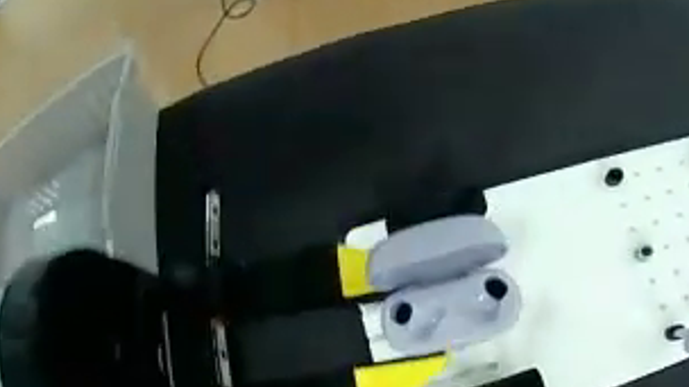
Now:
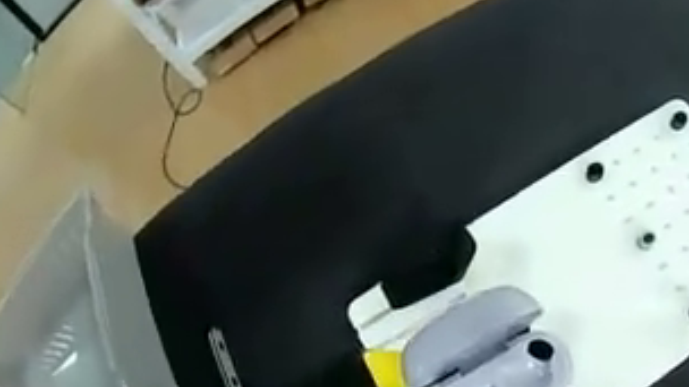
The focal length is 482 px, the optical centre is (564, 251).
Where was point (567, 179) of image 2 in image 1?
[588, 176]
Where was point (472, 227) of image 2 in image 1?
[489, 192]
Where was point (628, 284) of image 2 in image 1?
[617, 287]
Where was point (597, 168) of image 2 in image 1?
[617, 174]
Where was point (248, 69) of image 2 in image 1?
out of view
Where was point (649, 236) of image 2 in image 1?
[647, 250]
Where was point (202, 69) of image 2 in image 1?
out of view
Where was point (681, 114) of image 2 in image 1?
out of view
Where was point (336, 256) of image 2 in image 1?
[350, 183]
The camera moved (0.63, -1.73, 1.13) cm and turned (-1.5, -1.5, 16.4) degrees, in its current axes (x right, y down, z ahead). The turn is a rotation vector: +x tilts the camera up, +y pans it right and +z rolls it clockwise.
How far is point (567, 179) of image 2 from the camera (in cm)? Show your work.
Same point in image 1: (588, 176)
Lens distortion: small
Corrected for the turn = (588, 176) rotated by (1.5, 1.5, -16.4) degrees = (577, 158)
Parallax in y = 158 - 179 = -21 px
Pixels from centre = 158 - 251 = -93 px
Depth = (focal length * move down - pixels from centre * move ahead) / parallax = (482 * (-1.73) - (-93) * 1.13) / (-21) = (-833.86 - (-105.09)) / (-21) = -728.77 / (-21) = 34.7 cm
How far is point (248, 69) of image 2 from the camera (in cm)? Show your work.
Same point in image 1: out of view, so can't triangulate
Depth by eye ≈ 126.9 cm
